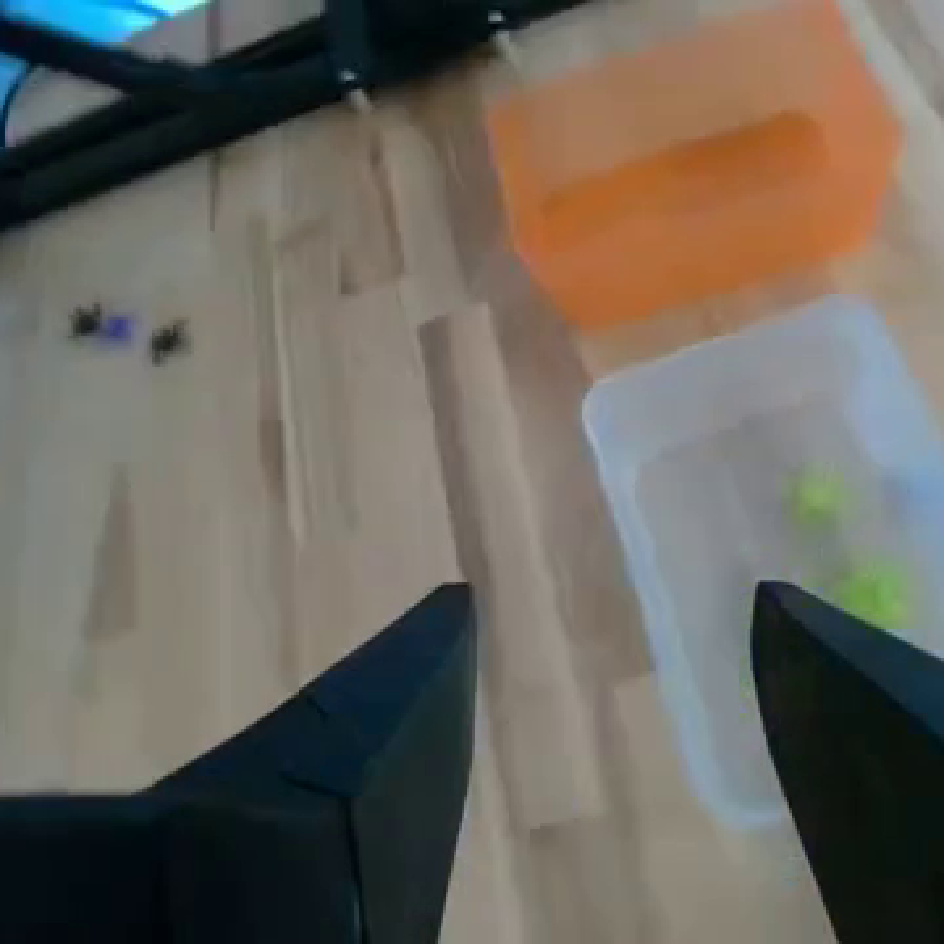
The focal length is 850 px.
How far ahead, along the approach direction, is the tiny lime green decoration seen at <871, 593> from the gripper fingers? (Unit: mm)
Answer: 224 mm
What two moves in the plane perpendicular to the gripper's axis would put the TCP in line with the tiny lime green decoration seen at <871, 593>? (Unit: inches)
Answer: 5 in to the right, 5 in down
